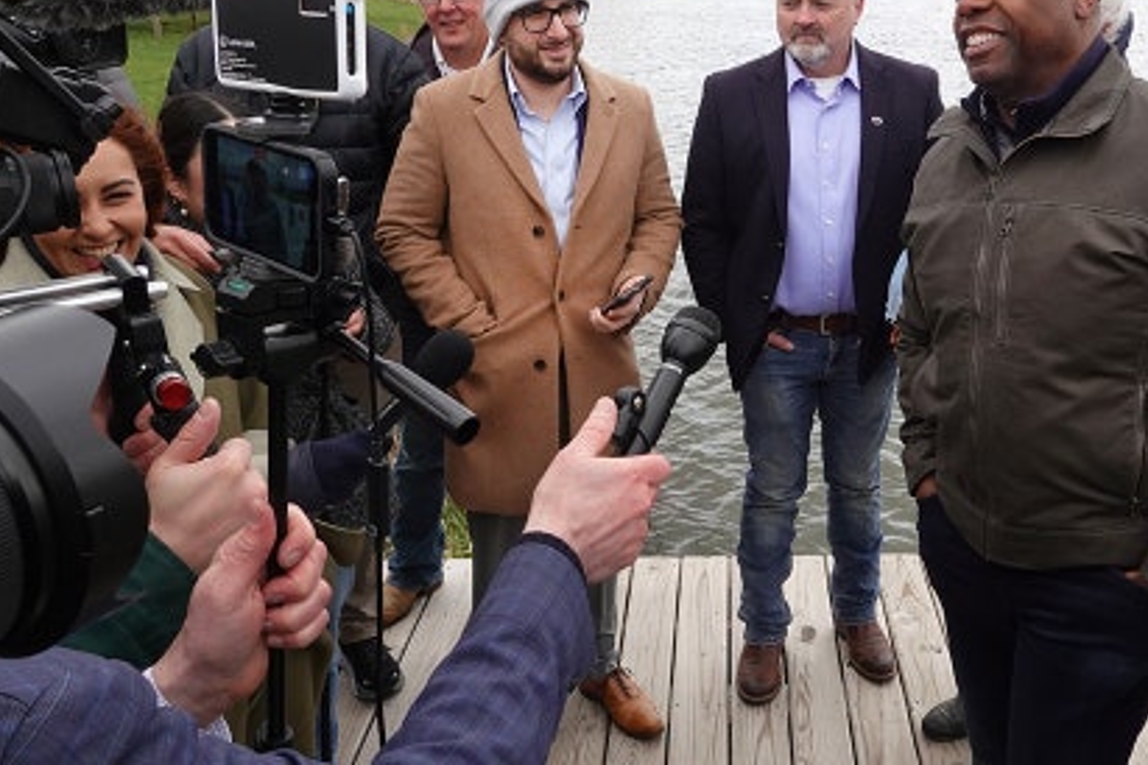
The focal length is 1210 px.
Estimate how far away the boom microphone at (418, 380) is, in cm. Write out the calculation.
Edge pixels: (341, 349), (474, 349)
Real span across the view ~ 15.4 cm
Span in pixels = 474 - 341 = 133 px
Distance = focal length * real span / span in pixels = 1210 * 15.4 / 133 = 140.1 cm
